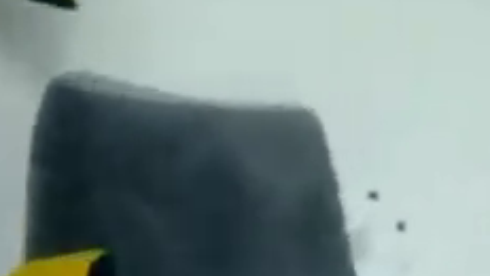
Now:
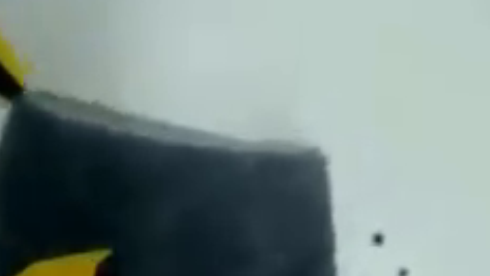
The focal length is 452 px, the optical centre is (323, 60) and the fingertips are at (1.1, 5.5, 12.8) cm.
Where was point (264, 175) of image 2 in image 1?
[266, 133]
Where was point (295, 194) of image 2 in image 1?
[296, 148]
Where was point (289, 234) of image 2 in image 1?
[294, 184]
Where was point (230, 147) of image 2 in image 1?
[234, 109]
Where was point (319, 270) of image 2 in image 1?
[326, 207]
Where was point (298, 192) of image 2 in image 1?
[298, 146]
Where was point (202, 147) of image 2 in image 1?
[210, 110]
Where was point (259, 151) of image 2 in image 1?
[260, 112]
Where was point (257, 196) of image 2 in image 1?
[263, 151]
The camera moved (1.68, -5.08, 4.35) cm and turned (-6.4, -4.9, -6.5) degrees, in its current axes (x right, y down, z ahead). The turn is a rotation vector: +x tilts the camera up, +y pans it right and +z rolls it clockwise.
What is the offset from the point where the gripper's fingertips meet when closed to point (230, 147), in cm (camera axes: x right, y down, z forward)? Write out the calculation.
Same point in image 1: (234, 109)
Lens distortion: small
Corrected for the turn = (234, 109) rotated by (6.4, 4.9, 6.5) degrees = (272, 50)
Parallax in y = 50 − 147 = -97 px
Pixels from centre = 50 − 60 = -10 px
Depth = (focal length × move down − pixels from centre × move ahead) ÷ parallax = (452 × (-5.08) − (-10) × 4.35) ÷ (-97) = (-2296.16 − (-43.5)) ÷ (-97) = -2252.66 ÷ (-97) = 23.2 cm
Right of the camera ≈ -4.9 cm
Down from the camera ≈ 4.6 cm
Offset = (right, down, depth) − fingertips = (-4.9, 4.6, 23.2) − (1.1, 5.5, 12.8) = (-6.0, -0.9, 10.4) cm
Between the fingers? no
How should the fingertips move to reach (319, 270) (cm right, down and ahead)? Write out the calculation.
Same point in image 1: (326, 207)
Lens distortion: too large to triangulate
Depth ≈ 21.6 cm
Right of the camera ≈ -0.2 cm
Down from the camera ≈ 10.9 cm
Offset = (right, down, depth) − fingertips = (-0.2, 10.9, 21.6) − (1.1, 5.5, 12.8) = (-1.3, 5.4, 8.8) cm
Between the fingers? no
